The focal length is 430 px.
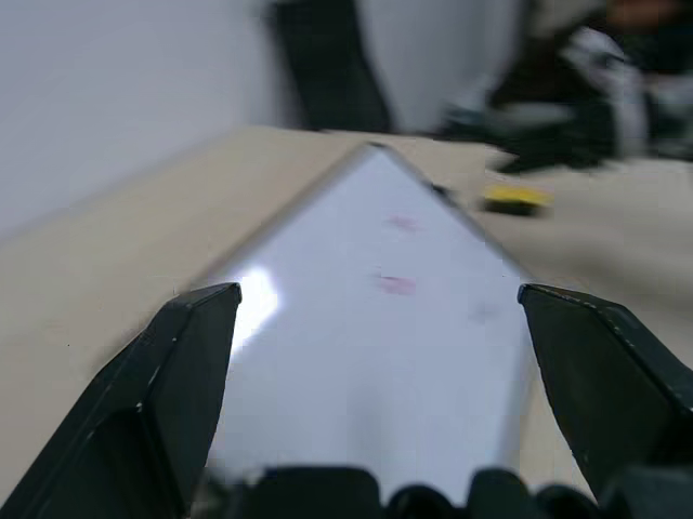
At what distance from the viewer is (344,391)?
220 millimetres

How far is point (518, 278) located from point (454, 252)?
0.230 feet

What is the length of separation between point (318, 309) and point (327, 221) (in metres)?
0.07

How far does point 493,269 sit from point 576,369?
28.0cm

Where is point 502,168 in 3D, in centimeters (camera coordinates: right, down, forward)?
(14.9, -8.9, 39.9)

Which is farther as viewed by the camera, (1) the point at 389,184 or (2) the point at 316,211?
(1) the point at 389,184

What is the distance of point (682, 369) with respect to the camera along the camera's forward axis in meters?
0.06

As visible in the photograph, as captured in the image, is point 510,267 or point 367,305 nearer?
point 367,305

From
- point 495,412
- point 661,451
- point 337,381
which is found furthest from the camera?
point 495,412

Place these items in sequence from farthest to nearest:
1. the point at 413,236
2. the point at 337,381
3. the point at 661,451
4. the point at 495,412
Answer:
1. the point at 413,236
2. the point at 495,412
3. the point at 337,381
4. the point at 661,451

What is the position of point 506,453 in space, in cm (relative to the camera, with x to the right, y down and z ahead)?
(9.6, 11.5, 25.1)

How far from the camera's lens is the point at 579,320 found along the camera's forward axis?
0.08 meters

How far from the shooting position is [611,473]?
6.9 cm

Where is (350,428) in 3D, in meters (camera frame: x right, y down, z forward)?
(0.002, 0.083, 0.210)

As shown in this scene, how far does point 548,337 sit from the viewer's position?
0.09 m

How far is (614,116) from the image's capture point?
1.103 ft

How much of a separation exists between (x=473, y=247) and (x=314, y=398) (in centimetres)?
20.2

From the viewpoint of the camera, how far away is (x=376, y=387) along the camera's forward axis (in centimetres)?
23.1

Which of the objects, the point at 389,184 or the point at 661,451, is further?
the point at 389,184

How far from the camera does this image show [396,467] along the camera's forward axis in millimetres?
212

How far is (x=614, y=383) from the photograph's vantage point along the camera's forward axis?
0.224ft

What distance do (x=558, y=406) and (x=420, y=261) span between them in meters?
0.23

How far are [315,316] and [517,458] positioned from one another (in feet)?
0.50
